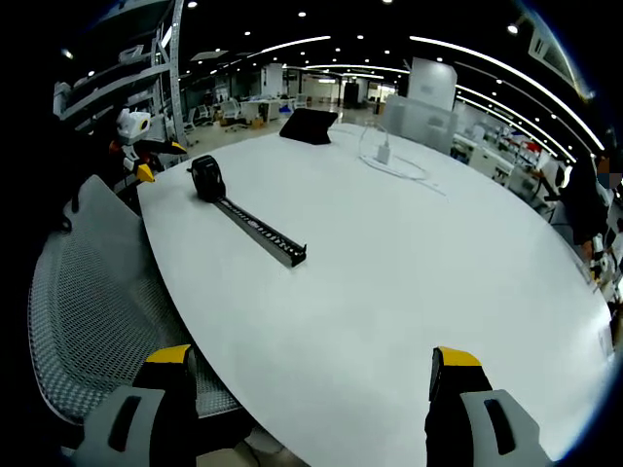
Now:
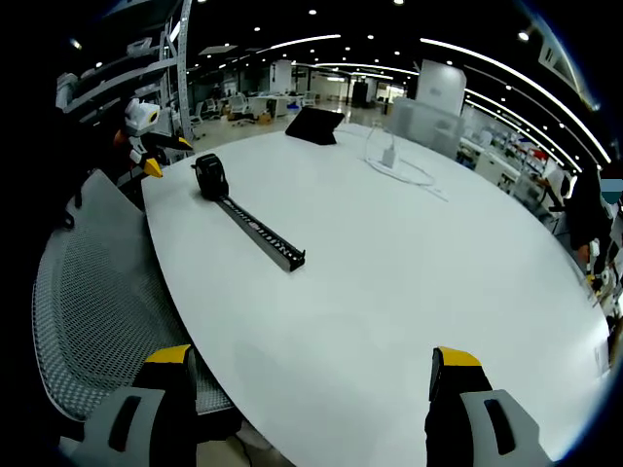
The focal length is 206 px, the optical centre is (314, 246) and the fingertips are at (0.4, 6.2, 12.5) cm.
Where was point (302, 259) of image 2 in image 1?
[304, 254]
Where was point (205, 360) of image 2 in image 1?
[208, 360]
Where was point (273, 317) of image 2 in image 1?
[276, 314]
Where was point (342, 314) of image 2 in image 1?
[345, 308]
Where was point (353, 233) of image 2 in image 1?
[353, 227]
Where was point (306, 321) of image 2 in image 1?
[309, 316]
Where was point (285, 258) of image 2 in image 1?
[286, 254]
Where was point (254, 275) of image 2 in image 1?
[254, 273]
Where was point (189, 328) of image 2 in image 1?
[190, 328]
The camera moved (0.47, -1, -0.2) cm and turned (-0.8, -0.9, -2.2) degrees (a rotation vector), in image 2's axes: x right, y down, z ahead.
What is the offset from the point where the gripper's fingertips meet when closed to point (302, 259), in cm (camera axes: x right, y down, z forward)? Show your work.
In image 1: (304, 254)
Lens distortion: small
Without the rotation = (304, 254) rotated by (0.8, 0.9, 2.2) degrees = (307, 251)
Shift in y = 251 - 259 = -8 px, too small to triangulate
Depth: about 26.2 cm
Right of the camera = (x - centre x) * depth / focal length = (302 - 314) * 26.2 / 206 = -1.5 cm
Down from the camera = (y - centre y) * depth / focal length = (259 - 246) * 26.2 / 206 = 1.7 cm
Offset = (right, down, depth) - fingertips = (-1.5, 1.7, 26.2) - (0.4, 6.2, 12.5) = (-1.9, -4.5, 13.7) cm
Between the fingers? no
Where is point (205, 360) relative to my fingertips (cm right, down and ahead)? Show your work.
In image 1: (208, 360)
Lens distortion: too large to triangulate
Depth: about 16.4 cm
Right of the camera: about -10.9 cm
Down from the camera: about 11.5 cm
Offset = (right, down, depth) - fingertips = (-10.9, 11.5, 16.4) - (0.4, 6.2, 12.5) = (-11.3, 5.3, 3.9) cm
Between the fingers? no
